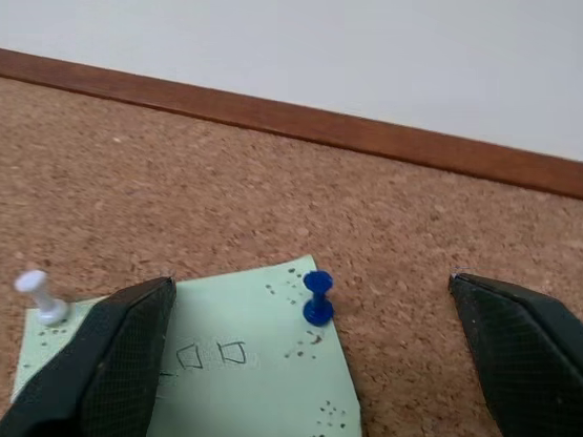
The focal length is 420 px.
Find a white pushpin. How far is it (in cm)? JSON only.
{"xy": [41, 294], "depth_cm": 9.6}
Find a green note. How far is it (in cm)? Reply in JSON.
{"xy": [247, 389], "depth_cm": 9.2}
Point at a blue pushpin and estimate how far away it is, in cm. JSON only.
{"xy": [317, 296], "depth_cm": 9.6}
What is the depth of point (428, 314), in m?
0.104
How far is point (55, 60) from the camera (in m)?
0.180
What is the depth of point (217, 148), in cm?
14.5
